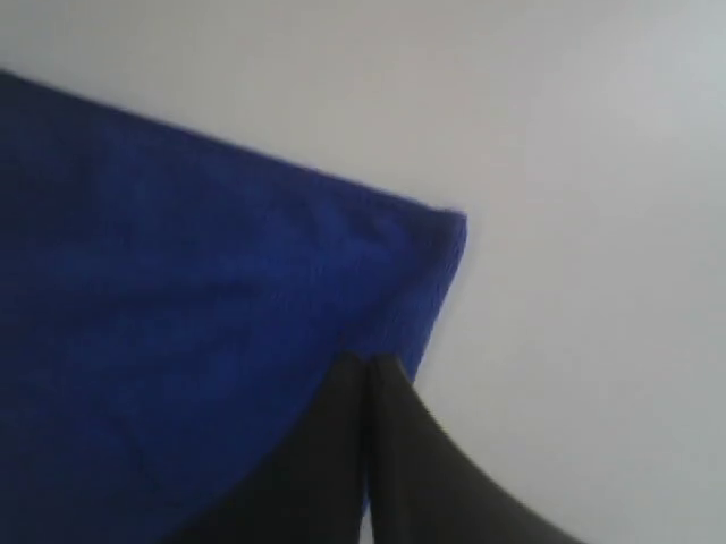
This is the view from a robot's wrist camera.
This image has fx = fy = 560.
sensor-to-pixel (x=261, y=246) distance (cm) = 22.5
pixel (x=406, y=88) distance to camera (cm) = 22.0
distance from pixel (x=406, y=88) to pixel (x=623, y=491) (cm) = 17.5
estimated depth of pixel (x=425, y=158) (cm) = 21.9
